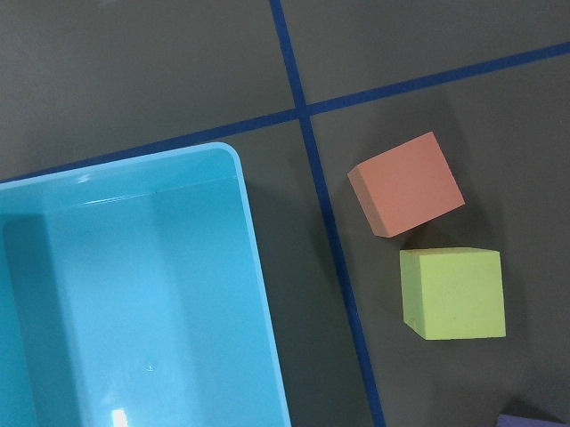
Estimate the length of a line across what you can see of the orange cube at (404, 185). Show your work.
True span ~ 6.1 cm
Endpoints: (388, 150), (422, 223)
Apparent span = sqrt((422 - 388)**2 + (223 - 150)**2) = 81 px
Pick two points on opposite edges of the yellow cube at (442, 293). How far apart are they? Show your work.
True span ~ 8.0 cm
Endpoints: (402, 296), (502, 291)
Apparent span = sqrt((502 - 402)**2 + (296 - 291)**2) = 100 px
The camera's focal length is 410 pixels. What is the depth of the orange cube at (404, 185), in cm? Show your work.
Depth = focal length * true span / apparent span = 410 * 6.1 / 81 = 30.9 cm
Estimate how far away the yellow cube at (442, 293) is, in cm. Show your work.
Depth = focal length * true span / apparent span = 410 * 8.0 / 100 = 32.8 cm
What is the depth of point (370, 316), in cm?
37.1
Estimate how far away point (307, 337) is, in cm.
37.2
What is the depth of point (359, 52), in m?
0.37
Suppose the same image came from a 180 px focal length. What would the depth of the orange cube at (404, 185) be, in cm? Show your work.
Depth = focal length * true span / apparent span = 180 * 6.1 / 81 = 13.6 cm
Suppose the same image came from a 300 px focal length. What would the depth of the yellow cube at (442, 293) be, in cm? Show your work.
Depth = focal length * true span / apparent span = 300 * 8.0 / 100 = 24.0 cm
